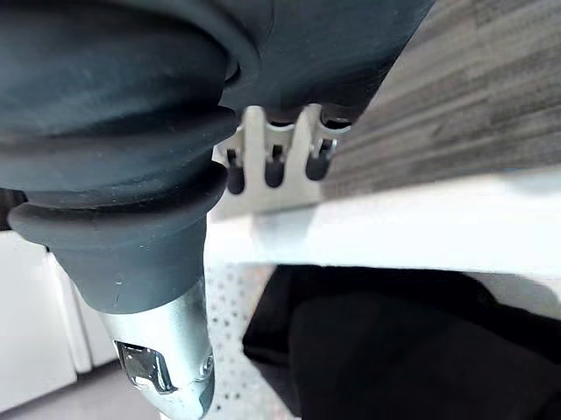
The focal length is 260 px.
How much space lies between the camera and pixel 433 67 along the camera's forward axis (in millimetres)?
504

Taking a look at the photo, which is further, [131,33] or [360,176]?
[360,176]

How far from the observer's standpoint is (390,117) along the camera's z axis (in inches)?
22.78

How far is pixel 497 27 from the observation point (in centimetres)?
42.5

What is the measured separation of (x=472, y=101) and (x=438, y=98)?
57 millimetres

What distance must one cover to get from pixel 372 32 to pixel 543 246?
6.9 cm

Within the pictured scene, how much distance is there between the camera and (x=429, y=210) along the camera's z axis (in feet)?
0.27

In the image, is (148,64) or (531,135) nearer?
(148,64)

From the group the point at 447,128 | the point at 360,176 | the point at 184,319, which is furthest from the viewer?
the point at 360,176

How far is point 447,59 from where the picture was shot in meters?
0.48

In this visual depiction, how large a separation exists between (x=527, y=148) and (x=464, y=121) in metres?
0.11

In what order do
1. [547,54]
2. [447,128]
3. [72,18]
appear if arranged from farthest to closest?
[447,128]
[547,54]
[72,18]

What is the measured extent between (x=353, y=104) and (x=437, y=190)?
0.132 ft

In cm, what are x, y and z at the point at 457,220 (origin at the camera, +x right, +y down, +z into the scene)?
(5.5, 0.0, 7.9)

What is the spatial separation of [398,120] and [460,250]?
1.810 feet

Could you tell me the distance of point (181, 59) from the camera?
0.121 feet

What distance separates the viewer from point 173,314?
7.3 cm

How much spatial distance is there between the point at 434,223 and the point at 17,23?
0.340ft

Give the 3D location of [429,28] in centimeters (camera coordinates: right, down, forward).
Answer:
(29.6, -36.6, 49.8)

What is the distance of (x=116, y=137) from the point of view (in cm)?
3.7

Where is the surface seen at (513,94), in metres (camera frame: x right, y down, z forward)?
(0.392, -0.206, 0.425)

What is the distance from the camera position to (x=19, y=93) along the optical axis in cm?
3.0

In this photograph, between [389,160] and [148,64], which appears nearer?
[148,64]
